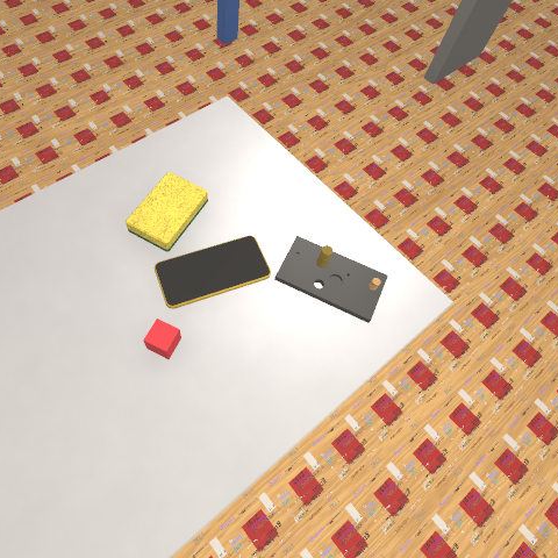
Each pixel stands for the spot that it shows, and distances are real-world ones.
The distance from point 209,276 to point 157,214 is 4.7 in.
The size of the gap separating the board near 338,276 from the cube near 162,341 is 6.1 in.
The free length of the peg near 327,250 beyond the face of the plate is 1.4 in.
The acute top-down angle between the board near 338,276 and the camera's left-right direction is 24°.
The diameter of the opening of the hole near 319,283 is 0.6 in.
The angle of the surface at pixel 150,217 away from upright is 90°.
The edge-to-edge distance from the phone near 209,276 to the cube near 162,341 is 1.2 in.
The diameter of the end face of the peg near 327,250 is 0.6 in.
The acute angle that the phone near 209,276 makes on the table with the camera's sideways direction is 23°.
